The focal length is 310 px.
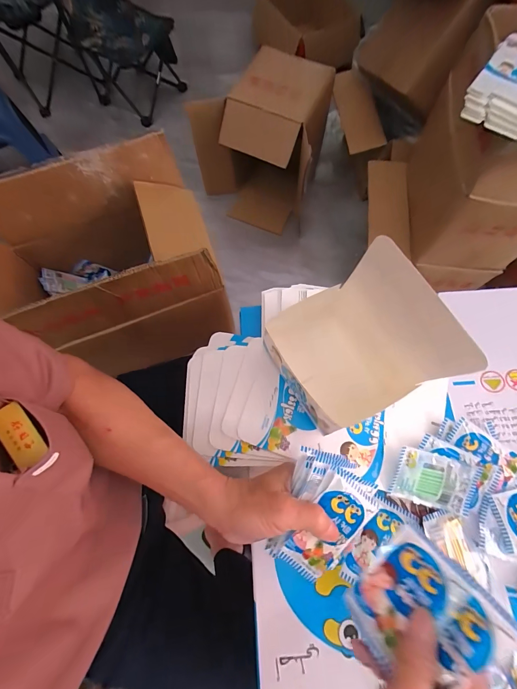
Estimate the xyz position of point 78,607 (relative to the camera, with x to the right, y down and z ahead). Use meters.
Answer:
(-0.160, 0.234, 0.278)

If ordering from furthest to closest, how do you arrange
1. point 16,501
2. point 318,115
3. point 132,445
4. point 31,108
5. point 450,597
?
1. point 31,108
2. point 318,115
3. point 132,445
4. point 450,597
5. point 16,501

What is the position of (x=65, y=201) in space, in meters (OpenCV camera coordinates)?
(-0.353, -0.262, 0.571)

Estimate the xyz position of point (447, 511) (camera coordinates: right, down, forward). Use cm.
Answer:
(23.4, 20.7, 38.7)

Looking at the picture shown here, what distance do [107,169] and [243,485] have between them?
1.932 feet

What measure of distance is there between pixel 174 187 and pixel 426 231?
640 mm

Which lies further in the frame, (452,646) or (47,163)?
(47,163)

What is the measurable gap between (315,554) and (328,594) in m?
0.12

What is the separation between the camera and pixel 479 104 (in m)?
0.53

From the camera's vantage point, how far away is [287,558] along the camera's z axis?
1.012ft

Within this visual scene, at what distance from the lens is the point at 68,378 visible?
13.05 inches

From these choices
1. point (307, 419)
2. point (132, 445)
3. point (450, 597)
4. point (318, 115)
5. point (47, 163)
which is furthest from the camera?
point (318, 115)

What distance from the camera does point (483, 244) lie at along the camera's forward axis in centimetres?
76.5

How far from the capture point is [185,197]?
2.172 feet

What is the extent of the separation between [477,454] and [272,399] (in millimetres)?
263

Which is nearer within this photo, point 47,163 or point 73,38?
point 47,163

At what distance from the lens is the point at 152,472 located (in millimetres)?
326

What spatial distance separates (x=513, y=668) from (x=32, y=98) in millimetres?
2136

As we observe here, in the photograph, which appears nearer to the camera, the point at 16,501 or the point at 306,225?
the point at 16,501

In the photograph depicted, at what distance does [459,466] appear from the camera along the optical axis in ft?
1.26

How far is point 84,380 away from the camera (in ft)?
1.13

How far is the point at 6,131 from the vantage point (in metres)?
1.02

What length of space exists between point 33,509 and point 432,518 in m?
0.42
